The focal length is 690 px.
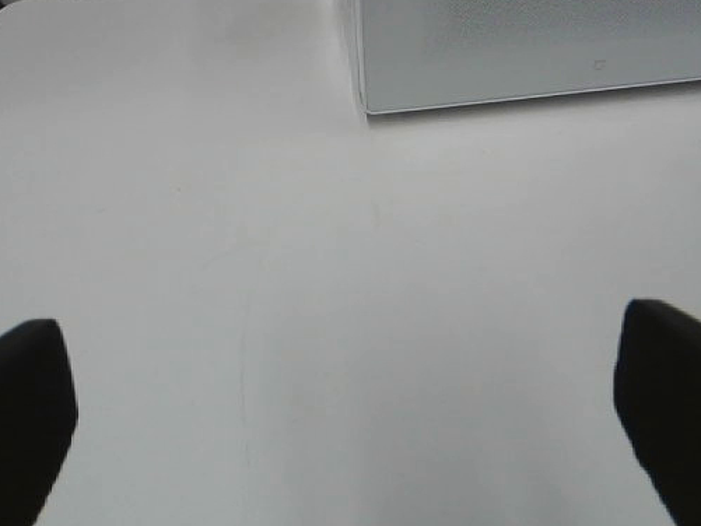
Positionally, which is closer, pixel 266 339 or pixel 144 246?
pixel 266 339

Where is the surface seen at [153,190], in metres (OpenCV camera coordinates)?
(-0.147, -0.054, 0.512)

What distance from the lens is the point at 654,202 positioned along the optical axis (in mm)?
466

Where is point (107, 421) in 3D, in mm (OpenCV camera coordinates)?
(-137, 89, 398)

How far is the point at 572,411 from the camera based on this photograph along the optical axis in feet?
1.250

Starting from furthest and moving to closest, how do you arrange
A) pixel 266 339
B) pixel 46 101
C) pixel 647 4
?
pixel 46 101, pixel 647 4, pixel 266 339

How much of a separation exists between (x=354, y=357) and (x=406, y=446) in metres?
0.061

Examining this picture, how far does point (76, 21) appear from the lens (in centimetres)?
66.5

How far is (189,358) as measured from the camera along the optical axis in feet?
1.375

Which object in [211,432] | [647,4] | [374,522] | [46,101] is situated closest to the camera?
[374,522]

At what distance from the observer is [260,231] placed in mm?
478

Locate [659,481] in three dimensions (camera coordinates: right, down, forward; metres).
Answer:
(0.049, 0.035, 0.114)

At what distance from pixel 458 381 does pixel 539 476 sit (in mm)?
65

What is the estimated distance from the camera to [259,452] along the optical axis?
1.247 feet

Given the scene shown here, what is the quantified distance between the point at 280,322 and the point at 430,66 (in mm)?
212

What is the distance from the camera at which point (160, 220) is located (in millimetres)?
492

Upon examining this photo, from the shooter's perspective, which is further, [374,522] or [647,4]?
[647,4]

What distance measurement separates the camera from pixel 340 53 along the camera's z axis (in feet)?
1.968

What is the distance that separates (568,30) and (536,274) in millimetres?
178

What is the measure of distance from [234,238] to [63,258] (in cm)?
11.8

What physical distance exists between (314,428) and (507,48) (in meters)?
0.293

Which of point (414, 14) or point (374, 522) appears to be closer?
point (374, 522)

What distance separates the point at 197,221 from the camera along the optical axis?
1.601ft
